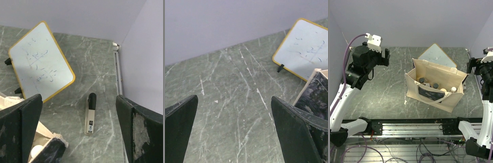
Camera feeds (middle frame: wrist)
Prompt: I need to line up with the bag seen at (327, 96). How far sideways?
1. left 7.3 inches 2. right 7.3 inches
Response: 2

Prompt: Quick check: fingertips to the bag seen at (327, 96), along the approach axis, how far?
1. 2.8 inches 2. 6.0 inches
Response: 1

